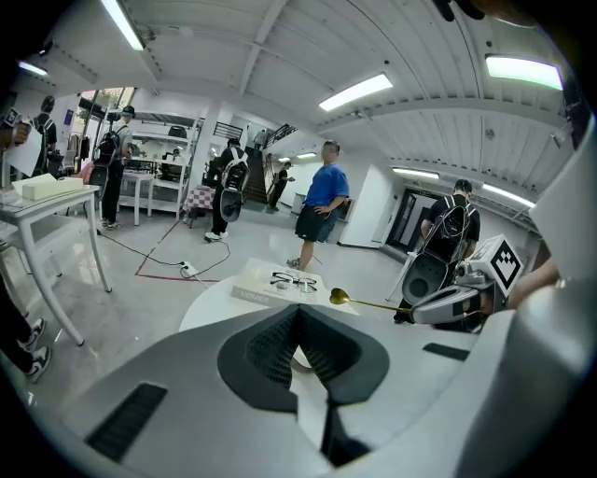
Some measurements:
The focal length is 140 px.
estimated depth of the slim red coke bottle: not in the image
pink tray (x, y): no pink tray in view
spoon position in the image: (341, 299)
